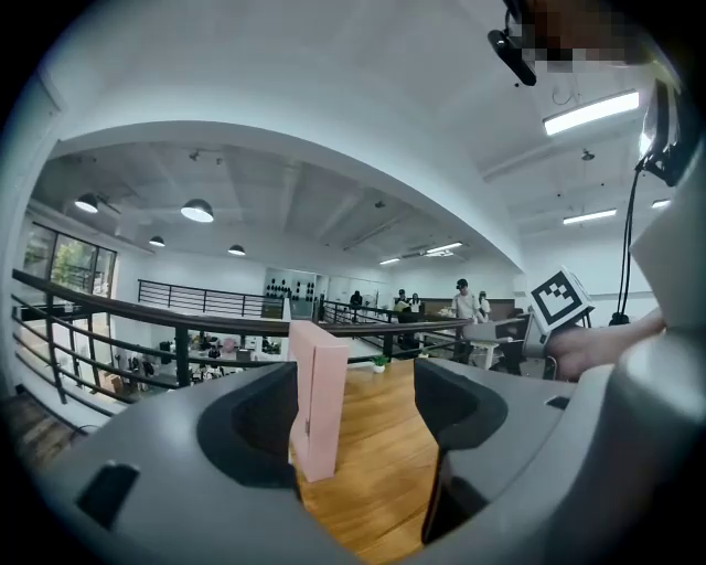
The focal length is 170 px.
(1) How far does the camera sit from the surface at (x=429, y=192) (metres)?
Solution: Approximately 1.40 m.
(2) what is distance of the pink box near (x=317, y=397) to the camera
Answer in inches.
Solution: 9 in, roughly.
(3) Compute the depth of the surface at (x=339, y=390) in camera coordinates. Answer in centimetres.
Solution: Maybe 25 cm.
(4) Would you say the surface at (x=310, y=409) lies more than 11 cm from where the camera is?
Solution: Yes
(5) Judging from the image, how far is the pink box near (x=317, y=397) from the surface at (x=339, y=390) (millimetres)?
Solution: Close to 40 mm.
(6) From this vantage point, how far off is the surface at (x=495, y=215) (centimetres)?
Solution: About 238 cm.
